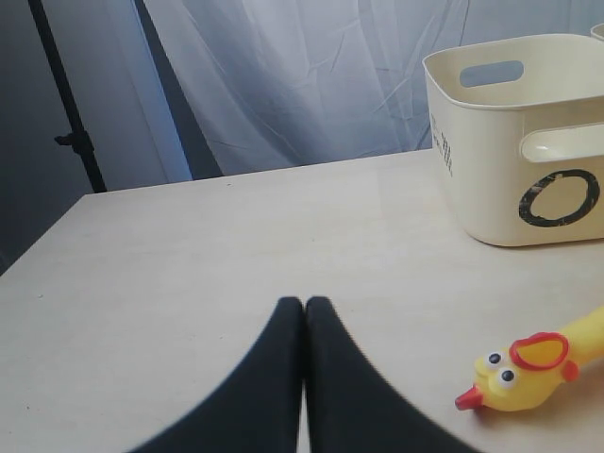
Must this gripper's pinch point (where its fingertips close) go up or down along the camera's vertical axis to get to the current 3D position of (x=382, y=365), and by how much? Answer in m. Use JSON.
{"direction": "down", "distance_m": 0.088}

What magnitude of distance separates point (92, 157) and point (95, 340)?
1.613 ft

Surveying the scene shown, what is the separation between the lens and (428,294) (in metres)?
0.41

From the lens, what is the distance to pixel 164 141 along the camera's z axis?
112.8cm

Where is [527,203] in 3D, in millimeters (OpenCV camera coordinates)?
(196, -2, 405)

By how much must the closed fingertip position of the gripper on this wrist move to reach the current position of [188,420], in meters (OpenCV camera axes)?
(-0.017, -0.002, -0.054)

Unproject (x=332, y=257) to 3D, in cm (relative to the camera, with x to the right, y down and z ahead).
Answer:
(3.3, 5.4, 48.3)

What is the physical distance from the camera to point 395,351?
0.36 m

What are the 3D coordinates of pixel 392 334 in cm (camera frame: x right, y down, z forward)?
(7.3, 10.4, 37.4)

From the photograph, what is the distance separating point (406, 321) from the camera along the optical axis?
385mm

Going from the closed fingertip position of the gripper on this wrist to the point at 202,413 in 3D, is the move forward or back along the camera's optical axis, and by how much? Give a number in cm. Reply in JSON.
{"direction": "back", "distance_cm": 5.2}

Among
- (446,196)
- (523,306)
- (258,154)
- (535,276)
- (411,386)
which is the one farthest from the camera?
(258,154)

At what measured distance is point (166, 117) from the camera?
1089 mm

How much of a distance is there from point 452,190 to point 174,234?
1.103ft

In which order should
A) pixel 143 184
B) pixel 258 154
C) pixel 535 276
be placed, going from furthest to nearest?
pixel 143 184 → pixel 258 154 → pixel 535 276

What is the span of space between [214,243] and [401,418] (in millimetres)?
496

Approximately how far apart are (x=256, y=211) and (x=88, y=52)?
65.9cm

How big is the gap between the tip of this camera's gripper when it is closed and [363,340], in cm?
27.1

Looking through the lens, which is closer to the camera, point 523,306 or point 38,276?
point 523,306

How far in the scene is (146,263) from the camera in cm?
53.4

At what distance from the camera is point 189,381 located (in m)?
0.37

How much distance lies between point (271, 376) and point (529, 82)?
601mm

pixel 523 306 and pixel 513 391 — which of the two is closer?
pixel 513 391

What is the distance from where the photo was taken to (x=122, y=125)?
1102 mm

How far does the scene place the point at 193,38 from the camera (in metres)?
0.86

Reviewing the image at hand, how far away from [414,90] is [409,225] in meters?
0.37

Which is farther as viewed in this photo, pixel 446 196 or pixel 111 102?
pixel 111 102
